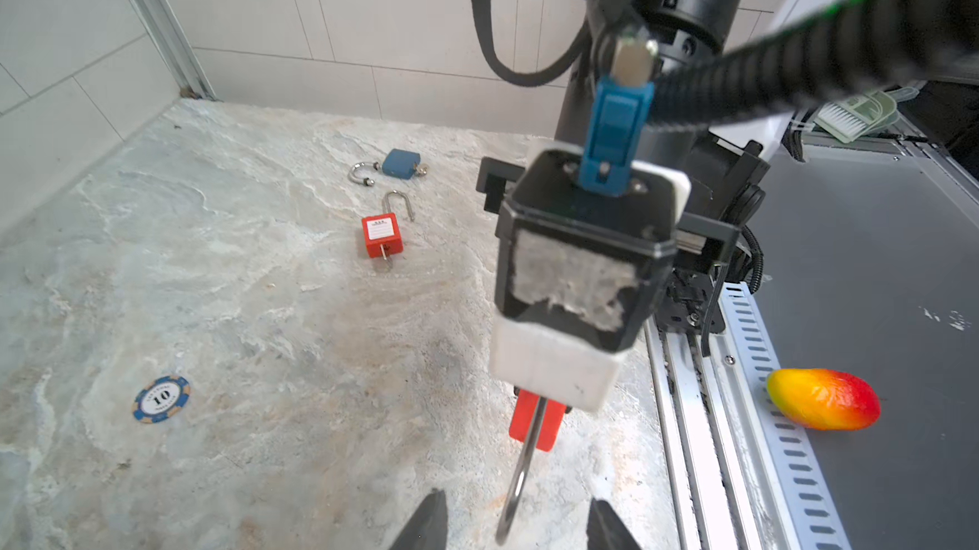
Input: Packing a shelf left to right in the order shown in the photo, does the small red padlock located at (383,240) go in after or before the poker chip located at (161,399)?
Output: after
Input: Sharing only one half of the picture, left or right, which half would mostly leave out the poker chip located at (161,399)?
Output: right
Input: Turn the image a quarter turn anticlockwise: which of the small red padlock located at (383,240) or the poker chip located at (161,399) is then nearer the right-hand edge?
Output: the poker chip
